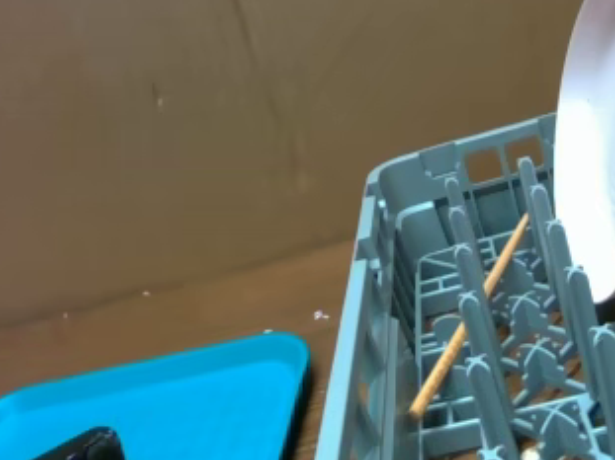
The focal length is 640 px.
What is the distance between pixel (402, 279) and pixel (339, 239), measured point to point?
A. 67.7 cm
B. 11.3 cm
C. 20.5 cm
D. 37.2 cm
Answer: C. 20.5 cm
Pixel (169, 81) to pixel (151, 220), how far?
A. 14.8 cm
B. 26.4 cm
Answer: A. 14.8 cm
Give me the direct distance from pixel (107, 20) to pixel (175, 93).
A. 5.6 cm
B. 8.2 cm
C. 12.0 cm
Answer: B. 8.2 cm
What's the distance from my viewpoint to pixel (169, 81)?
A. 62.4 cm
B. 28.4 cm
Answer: A. 62.4 cm
